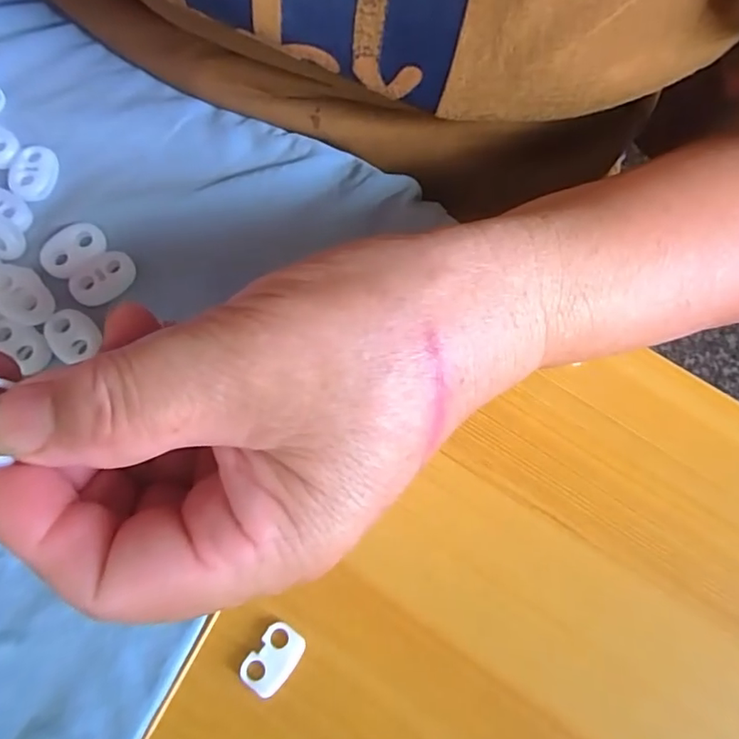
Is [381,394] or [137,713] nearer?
[381,394]

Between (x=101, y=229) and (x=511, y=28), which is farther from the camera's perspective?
(x=101, y=229)

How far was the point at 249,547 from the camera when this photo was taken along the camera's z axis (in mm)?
105

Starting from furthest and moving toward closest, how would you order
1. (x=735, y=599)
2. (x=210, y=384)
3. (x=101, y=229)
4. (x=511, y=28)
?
(x=101, y=229)
(x=735, y=599)
(x=511, y=28)
(x=210, y=384)

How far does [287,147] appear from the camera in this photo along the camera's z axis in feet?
0.68

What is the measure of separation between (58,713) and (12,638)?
2.4 centimetres

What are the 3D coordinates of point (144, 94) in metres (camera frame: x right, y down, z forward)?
(-0.090, -0.110, 0.216)

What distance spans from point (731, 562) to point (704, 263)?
0.312 feet

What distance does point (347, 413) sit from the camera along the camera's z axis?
10.4cm

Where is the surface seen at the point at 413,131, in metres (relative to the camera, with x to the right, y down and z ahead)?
(0.017, -0.094, 0.212)

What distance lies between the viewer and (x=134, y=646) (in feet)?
0.49

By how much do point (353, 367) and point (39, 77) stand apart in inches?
8.28

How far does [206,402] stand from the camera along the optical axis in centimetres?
10.3

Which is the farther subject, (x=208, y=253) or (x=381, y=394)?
(x=208, y=253)

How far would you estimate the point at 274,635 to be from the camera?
15.5 centimetres

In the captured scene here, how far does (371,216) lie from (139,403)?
120mm

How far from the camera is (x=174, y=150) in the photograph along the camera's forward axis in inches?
8.13

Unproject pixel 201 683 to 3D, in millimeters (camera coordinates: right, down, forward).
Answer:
(-47, 88, 151)

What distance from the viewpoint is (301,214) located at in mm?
196

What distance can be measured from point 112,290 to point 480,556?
0.15m

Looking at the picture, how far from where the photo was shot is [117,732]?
0.471ft

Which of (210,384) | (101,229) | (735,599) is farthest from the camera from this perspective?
(101,229)

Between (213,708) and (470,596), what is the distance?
79 mm
